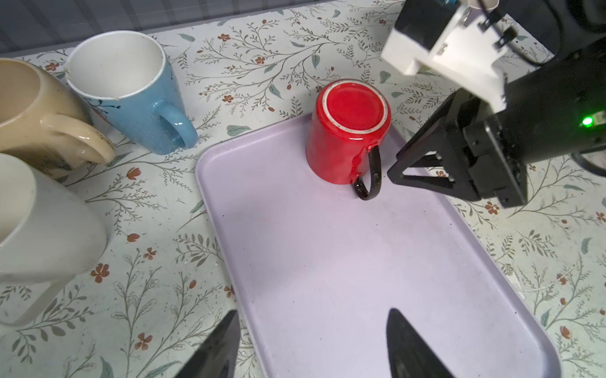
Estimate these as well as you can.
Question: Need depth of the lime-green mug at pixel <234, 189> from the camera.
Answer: can't see any lime-green mug

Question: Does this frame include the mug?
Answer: yes

